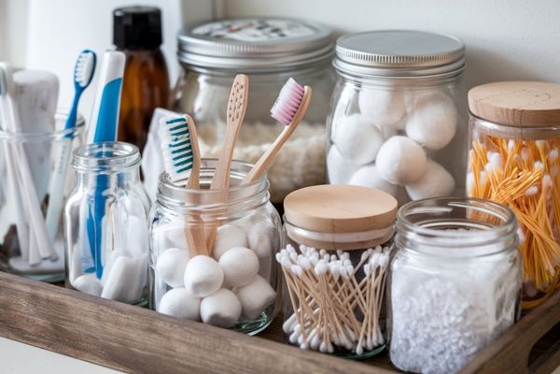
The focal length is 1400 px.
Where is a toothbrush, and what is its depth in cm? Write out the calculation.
Location: (104, 135)
Opposite edges: (96, 275), (113, 50)
Size in pixels = √((113 − 96)² + (275 − 50)²) = 226 px
Real size ≈ 17.1 cm
Distance = focal length × real size / size in pixels = 1400 × 17.1 / 226 = 105.9 cm
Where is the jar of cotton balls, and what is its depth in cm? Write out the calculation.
Location: (216, 251)
Opposite edges: (203, 159), (225, 327)
Size in pixels = √((225 − 203)² + (327 − 159)²) = 169 px
Real size ≈ 11.9 cm
Distance = focal length × real size / size in pixels = 1400 × 11.9 / 169 = 98.6 cm
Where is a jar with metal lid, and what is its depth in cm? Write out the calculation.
Location: (267, 79)
Opposite edges: (215, 21), (319, 182)
Size in pixels = √((319 − 215)² + (182 − 21)²) = 192 px
Real size ≈ 16.0 cm
Distance = focal length × real size / size in pixels = 1400 × 16.0 / 192 = 116.7 cm
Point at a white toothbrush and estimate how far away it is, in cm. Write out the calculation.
Location: (65, 145)
Opposite edges: (50, 240), (88, 50)
Size in pixels = √((88 − 50)² + (240 − 50)²) = 194 px
Real size ≈ 15.5 cm
Distance = focal length × real size / size in pixels = 1400 × 15.5 / 194 = 111.9 cm
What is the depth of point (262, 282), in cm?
99.0
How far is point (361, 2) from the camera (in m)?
1.182
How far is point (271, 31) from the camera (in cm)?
119.1
